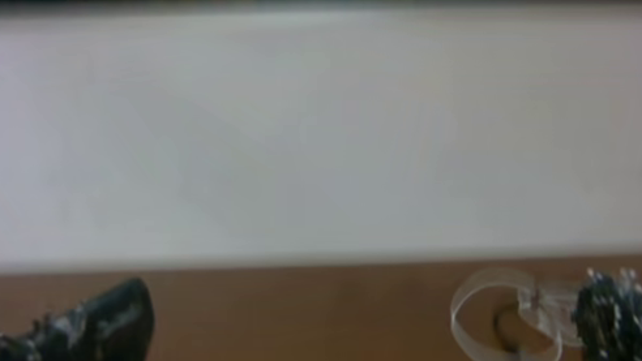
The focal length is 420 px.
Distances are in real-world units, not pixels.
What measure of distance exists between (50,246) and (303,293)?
404 mm

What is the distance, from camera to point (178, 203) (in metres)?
0.653

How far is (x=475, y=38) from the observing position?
570 millimetres

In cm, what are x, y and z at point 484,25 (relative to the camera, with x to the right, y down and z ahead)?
(22.8, -21.6, 56.5)

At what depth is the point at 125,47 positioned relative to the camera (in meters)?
0.598

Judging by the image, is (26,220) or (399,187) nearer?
(399,187)

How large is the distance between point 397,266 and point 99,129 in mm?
478

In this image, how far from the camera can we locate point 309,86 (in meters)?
0.599

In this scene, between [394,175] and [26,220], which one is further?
[26,220]

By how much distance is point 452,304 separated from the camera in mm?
536

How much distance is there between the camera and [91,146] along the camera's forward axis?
63.7 centimetres

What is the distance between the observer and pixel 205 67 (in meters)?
0.599

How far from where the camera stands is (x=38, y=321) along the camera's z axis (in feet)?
1.829

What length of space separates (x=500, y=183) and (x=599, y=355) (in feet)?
1.903

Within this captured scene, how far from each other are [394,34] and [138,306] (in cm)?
55.2

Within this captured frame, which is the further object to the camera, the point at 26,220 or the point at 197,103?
the point at 26,220

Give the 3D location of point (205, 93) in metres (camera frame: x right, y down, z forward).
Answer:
(-0.161, -0.124, 0.608)

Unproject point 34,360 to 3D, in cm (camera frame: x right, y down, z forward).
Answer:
(-4.3, 2.7, 6.8)

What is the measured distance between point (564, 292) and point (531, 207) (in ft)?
0.454

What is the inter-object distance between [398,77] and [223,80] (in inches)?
9.69

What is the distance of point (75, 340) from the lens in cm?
7.5
